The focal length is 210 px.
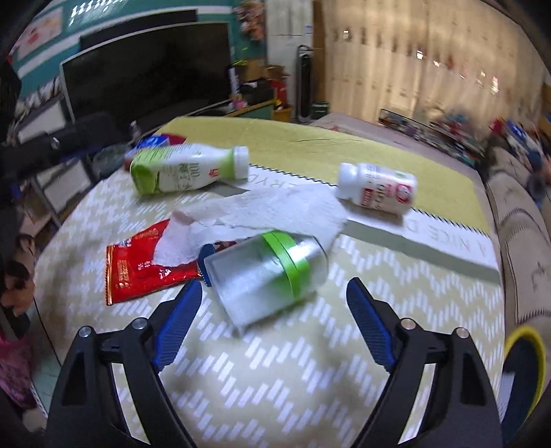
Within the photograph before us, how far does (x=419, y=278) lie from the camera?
6.33 inches

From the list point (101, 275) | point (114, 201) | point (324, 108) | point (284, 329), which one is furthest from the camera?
point (324, 108)

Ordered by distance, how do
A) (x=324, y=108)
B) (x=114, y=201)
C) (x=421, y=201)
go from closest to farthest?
1. (x=421, y=201)
2. (x=114, y=201)
3. (x=324, y=108)

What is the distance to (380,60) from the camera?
1688mm

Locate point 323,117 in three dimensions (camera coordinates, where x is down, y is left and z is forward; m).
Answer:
(-1.180, -0.544, 2.055)

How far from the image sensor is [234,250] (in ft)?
0.45

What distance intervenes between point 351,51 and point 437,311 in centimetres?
284.2

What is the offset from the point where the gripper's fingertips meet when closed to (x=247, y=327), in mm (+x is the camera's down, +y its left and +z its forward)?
(39, 21, 15)

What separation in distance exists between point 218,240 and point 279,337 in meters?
0.08

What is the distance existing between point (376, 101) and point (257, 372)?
2.87 metres

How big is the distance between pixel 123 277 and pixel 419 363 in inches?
8.85

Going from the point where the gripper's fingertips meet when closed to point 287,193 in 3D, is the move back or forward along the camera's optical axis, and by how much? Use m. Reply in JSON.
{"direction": "forward", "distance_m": 0.061}

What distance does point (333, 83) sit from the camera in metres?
2.19

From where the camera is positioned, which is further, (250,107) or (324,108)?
(324,108)

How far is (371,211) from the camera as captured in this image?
22.1 centimetres

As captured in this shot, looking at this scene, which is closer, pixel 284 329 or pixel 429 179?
pixel 284 329

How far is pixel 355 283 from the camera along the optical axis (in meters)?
0.10

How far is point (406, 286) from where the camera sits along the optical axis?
0.519ft

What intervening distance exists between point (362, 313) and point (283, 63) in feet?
8.54

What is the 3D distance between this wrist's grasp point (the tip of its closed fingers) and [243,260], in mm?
25

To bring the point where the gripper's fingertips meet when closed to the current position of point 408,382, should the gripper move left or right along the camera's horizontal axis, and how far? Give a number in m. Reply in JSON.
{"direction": "right", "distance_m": 0.040}

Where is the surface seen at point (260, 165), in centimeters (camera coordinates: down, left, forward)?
(-8.5, 1.9, 29.0)

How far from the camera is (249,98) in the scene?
1723 millimetres

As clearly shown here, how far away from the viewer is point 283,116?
2096 mm

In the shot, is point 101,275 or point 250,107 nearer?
point 101,275

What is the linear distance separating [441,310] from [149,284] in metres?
0.27

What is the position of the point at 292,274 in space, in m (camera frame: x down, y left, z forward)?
(0.030, -0.012, 0.127)
